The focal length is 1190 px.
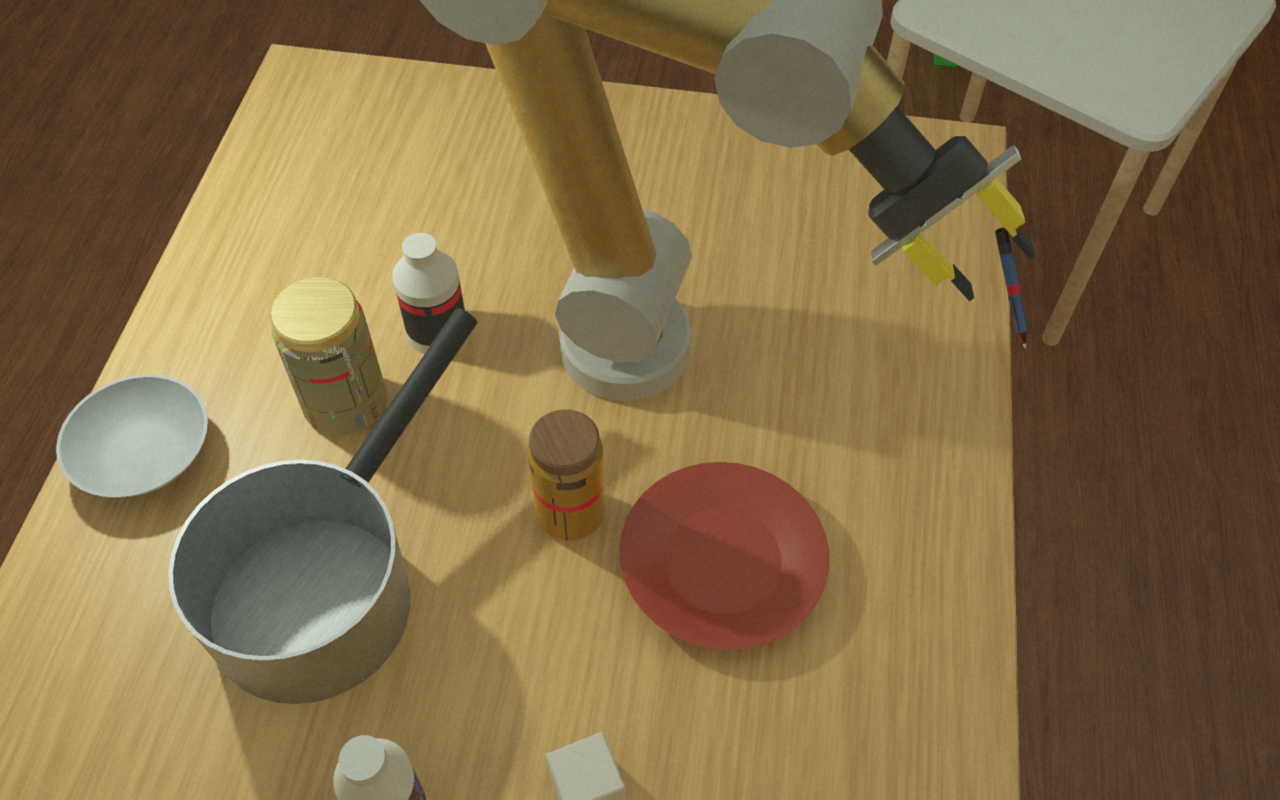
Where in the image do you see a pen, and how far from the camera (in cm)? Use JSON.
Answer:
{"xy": [1012, 283], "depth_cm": 90.2}

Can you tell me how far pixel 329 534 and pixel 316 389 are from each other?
0.12 m

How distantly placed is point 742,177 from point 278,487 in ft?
1.94

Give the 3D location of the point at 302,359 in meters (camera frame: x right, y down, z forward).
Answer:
(-0.279, -0.033, 0.985)

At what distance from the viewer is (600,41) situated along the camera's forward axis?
7.896ft

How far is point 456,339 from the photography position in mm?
1000

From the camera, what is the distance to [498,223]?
123.4cm

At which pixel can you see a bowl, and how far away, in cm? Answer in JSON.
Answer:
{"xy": [132, 436], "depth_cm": 107.7}

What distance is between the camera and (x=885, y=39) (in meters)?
2.42

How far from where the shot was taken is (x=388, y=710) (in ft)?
3.08

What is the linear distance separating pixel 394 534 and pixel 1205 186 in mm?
1829

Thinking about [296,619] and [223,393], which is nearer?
[296,619]

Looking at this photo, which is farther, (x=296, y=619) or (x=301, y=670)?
(x=296, y=619)

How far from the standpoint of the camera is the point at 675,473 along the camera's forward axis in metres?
1.04

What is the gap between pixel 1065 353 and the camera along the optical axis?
1.96 meters

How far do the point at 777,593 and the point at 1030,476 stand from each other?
3.180 ft

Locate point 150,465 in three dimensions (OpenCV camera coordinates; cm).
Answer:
(-43.5, 5.8, 106.0)

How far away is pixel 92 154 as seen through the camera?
2214 mm

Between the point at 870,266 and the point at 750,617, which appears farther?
the point at 870,266
